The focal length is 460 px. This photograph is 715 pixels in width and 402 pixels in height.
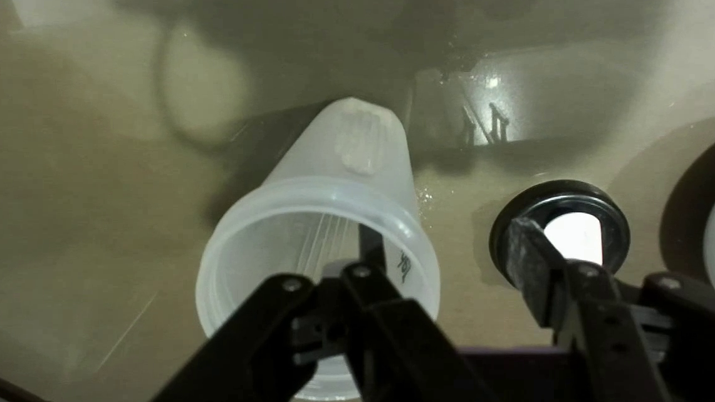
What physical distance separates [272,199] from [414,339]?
80 millimetres

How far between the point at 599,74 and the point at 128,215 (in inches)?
14.39

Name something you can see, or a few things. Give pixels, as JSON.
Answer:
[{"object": "bottle", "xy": [364, 143]}]

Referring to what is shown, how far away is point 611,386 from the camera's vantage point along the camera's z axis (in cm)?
7.5

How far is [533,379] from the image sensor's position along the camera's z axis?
8.8 cm

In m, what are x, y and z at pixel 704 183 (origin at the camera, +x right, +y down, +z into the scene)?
(0.245, -0.013, 0.321)

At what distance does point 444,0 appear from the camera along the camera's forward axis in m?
0.29

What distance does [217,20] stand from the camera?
12.01 inches

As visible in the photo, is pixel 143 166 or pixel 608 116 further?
pixel 143 166

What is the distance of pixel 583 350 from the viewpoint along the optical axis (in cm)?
9.1

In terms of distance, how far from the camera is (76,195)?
1.230 feet

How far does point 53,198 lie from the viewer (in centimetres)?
37.9

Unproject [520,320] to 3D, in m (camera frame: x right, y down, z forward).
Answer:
(0.138, 0.102, 0.387)

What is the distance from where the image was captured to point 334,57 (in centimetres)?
30.7

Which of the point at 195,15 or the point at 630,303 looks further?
the point at 195,15

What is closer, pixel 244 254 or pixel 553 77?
pixel 244 254

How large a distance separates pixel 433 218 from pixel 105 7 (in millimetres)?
270

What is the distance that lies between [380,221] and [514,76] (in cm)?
20.0
